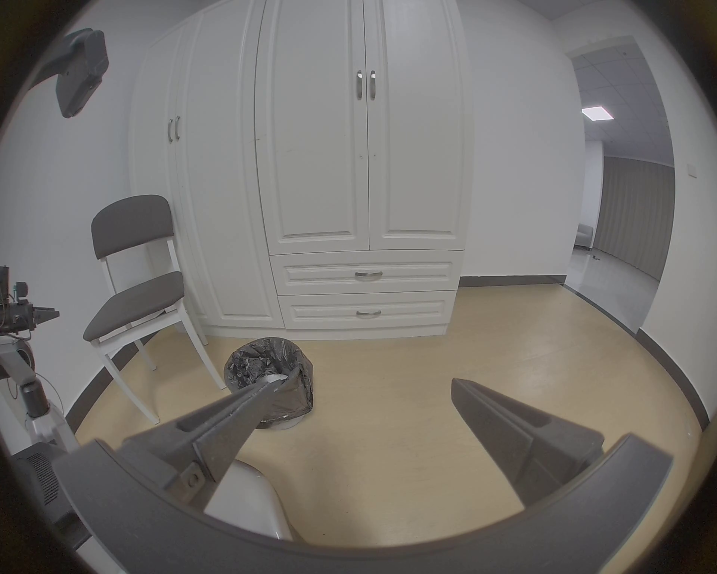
(1) closer to camera: point 477,341 or point 417,437?
Solution: point 417,437
(2) please estimate depth for point 196,292
In centimetres, please.
Solution: 79.9
(3) Guess how far point 536,327 is from the lens. In centimetres, please.
Solution: 91.6
(4) How far is point 362,444 from me, looking through this camera? In centimetres, please.
Solution: 49.1
(5) How much distance separates the camera from point 376,266? In centimetres, please.
Solution: 76.3
(6) What distance separates point 291,122 from the camera? In centimetres, please.
Solution: 51.7
